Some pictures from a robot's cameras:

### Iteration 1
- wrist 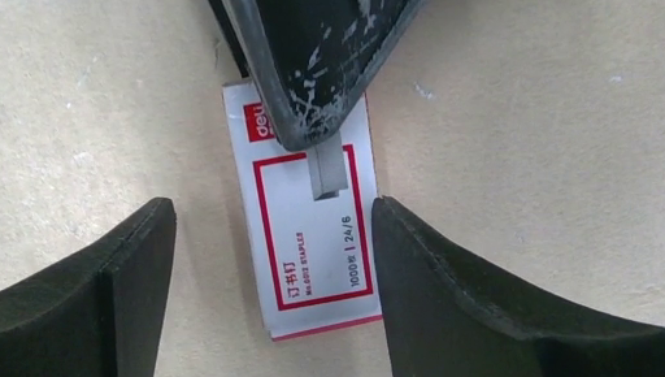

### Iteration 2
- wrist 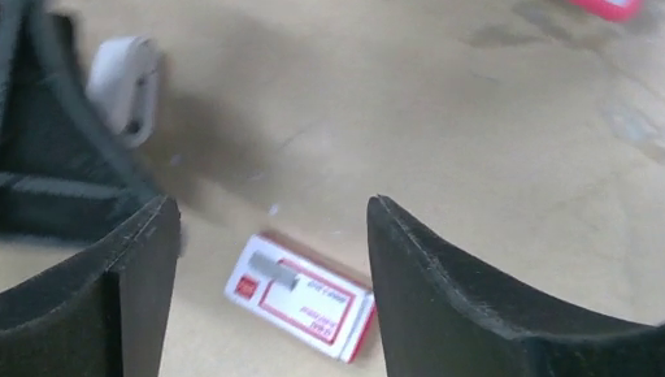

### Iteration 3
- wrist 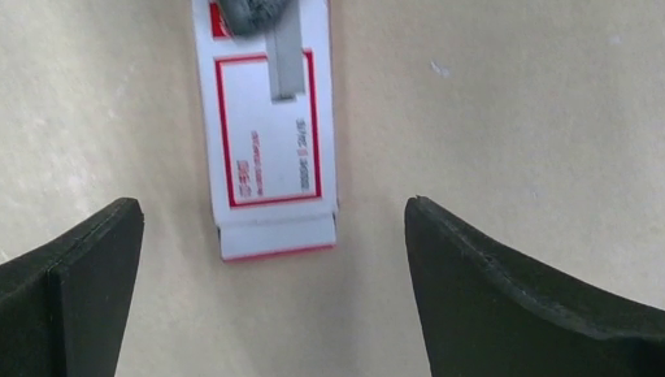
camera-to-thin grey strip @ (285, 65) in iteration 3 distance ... 15.3 centimeters.
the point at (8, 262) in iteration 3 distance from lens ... 9.1 centimeters.
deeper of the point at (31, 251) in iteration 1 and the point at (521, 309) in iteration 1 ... The point at (31, 251) in iteration 1.
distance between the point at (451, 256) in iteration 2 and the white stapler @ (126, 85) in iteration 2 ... 26.8 centimeters.
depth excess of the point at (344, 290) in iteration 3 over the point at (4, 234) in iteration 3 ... 3.0 centimeters.
